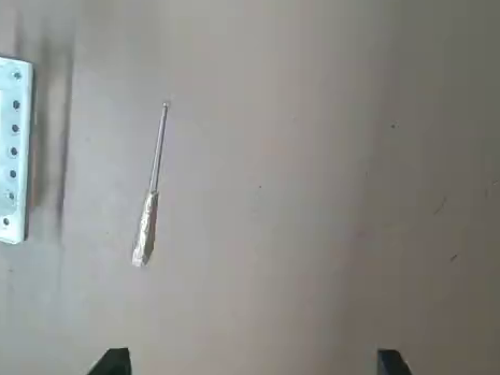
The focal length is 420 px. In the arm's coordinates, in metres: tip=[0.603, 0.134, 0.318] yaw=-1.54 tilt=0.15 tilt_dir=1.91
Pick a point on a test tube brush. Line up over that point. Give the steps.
Test tube brush: at (147, 203)
Going straight down, the gripper lands at: (313, 212)
Offset right in the picture ≈ -0.194 m
Offset up in the picture ≈ 0.007 m
Picture right, in the arm's axes = (cos(yaw), sin(yaw)) = (cos(-1.54), sin(-1.54)) = (0.031, -1.000)
Picture up, in the arm's axes = (-sin(yaw), cos(yaw)) = (1.000, 0.031)
Move = offset right × picture right + offset up × picture up = -0.194 × (0.031, -1.000) + 0.007 × (1.000, 0.031) = (0.001, 0.194) m
Goal = tip + move = (0.603, 0.134) + (0.001, 0.194) = (0.604, 0.328) m
Distance to move = √(0.001² + 0.194²) = 0.194 m
Lined up to begin with (within 0.02 m)? 0.194 ≥ 0.02, so no
